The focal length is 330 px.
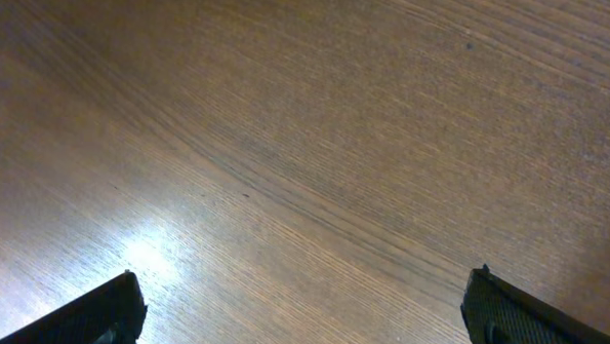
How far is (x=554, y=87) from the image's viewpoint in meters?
0.208

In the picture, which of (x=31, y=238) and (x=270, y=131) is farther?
(x=31, y=238)

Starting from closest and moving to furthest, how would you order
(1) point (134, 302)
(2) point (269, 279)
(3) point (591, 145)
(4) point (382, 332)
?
(1) point (134, 302), (3) point (591, 145), (4) point (382, 332), (2) point (269, 279)

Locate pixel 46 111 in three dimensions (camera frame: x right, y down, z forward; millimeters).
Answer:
(-256, -60, 328)

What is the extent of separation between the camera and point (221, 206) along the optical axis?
0.909ft

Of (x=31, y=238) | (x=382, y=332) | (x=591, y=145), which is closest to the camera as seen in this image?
(x=591, y=145)

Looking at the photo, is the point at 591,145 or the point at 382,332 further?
the point at 382,332

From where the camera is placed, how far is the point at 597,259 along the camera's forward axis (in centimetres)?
20.5

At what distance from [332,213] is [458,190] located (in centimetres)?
9.0

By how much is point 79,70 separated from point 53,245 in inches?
6.93

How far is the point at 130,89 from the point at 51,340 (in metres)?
0.280

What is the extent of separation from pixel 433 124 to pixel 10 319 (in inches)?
18.23

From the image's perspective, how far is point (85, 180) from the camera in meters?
0.317

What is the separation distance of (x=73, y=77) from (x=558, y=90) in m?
0.400

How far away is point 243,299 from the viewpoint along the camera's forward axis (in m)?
0.275

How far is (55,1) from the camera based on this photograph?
0.320 meters

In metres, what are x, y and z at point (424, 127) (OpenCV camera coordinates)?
(0.083, -0.031, 0.231)

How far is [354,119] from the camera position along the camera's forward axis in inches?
9.61

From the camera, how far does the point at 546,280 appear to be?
0.213 metres

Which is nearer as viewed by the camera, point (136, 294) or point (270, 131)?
point (136, 294)

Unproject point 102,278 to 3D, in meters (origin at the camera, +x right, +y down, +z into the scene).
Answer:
(-0.194, 0.102, 0.317)

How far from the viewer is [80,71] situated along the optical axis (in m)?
0.314

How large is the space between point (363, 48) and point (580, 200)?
17.3 centimetres
